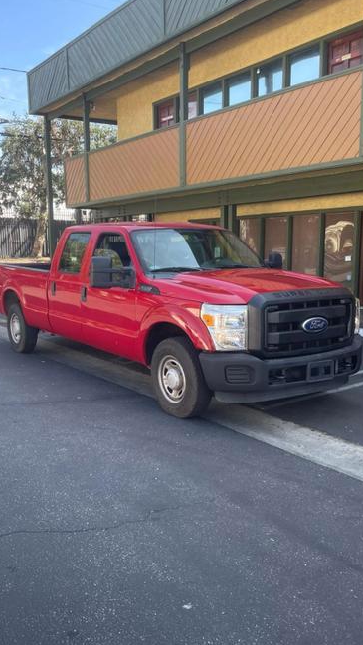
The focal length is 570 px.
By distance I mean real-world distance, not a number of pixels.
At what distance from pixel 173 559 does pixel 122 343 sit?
3.47 meters

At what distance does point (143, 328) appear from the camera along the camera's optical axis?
5.91 meters

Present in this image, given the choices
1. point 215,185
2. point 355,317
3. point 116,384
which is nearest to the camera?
point 355,317

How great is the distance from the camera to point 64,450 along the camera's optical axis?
466 cm

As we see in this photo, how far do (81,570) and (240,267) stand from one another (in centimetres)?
420

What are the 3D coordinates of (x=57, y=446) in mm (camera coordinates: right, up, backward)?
(-1039, -1039, -4744)

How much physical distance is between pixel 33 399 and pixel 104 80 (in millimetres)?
11205

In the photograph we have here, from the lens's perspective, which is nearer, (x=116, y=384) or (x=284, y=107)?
(x=116, y=384)

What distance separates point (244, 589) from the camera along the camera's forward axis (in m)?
2.79

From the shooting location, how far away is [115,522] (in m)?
3.46

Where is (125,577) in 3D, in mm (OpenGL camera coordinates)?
(-283, -1299, -2879)

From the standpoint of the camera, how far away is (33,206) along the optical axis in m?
33.5

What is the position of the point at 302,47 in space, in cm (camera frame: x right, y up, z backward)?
(251, 569, -1187)

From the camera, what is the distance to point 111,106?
61.7 ft

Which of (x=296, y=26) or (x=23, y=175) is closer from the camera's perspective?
(x=296, y=26)

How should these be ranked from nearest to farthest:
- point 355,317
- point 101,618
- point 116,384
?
point 101,618
point 355,317
point 116,384

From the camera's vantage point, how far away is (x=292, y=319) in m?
5.14

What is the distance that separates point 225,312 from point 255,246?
33.0ft

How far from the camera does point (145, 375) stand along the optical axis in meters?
7.48

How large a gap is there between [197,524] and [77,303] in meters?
4.23

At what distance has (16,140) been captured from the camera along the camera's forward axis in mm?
32218

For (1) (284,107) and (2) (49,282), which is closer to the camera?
(2) (49,282)

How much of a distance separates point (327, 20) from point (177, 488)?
34.5 ft
